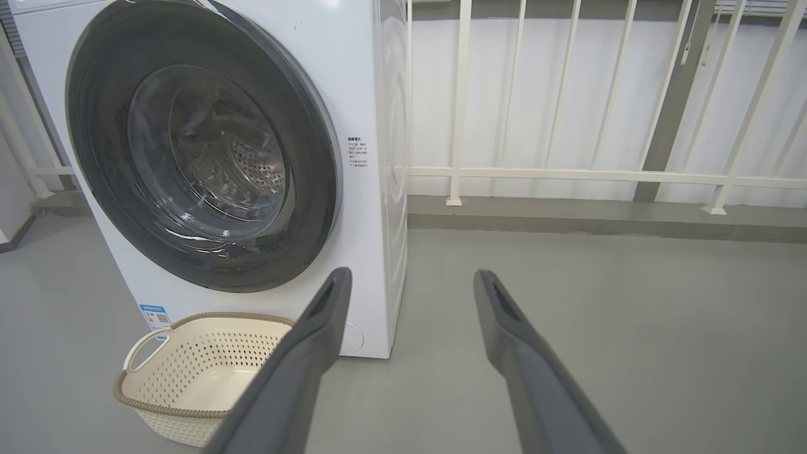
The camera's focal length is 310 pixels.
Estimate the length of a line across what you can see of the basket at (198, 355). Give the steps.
True size: about 22.2 cm
Opposite edges: (148, 424), (229, 313)
Size in pixels = sqrt((229 - 148)^2 + (424 - 313)^2) = 137 px
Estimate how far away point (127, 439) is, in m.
0.510
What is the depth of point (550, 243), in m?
1.102
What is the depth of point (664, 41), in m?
1.034
